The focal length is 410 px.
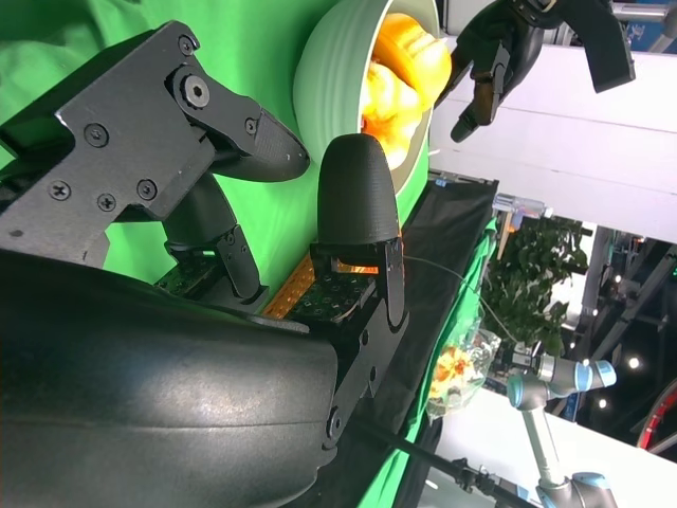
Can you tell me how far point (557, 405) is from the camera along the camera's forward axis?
556.5cm

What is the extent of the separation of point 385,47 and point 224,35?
140 mm

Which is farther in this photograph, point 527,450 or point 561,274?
point 561,274

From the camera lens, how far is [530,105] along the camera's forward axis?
2.483m

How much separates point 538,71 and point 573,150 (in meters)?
0.567

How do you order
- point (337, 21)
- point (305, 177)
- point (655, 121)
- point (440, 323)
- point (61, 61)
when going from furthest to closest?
point (655, 121), point (440, 323), point (305, 177), point (337, 21), point (61, 61)

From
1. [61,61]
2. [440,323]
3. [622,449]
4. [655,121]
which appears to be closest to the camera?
[61,61]

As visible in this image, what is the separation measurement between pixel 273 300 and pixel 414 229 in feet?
2.903

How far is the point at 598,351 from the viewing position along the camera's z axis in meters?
5.752

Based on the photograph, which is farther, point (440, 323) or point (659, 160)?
point (659, 160)

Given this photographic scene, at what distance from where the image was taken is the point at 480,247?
1.222 m

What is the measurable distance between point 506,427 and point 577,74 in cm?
189.5

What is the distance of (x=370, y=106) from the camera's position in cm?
35.0

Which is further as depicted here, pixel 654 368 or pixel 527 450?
pixel 654 368

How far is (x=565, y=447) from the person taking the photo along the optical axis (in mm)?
1820

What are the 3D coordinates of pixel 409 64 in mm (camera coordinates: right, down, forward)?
(59, -167, 361)

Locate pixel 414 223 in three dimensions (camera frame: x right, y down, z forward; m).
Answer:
(0.221, -0.091, 1.287)

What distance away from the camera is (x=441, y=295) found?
1.122 metres

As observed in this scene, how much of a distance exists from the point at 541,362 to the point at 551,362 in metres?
0.029

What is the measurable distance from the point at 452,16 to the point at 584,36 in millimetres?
2421

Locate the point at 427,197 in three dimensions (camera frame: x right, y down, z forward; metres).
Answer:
(0.274, -0.180, 1.337)

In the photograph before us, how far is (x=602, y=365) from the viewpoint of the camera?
1216 millimetres

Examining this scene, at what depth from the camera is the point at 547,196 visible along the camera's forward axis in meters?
2.900
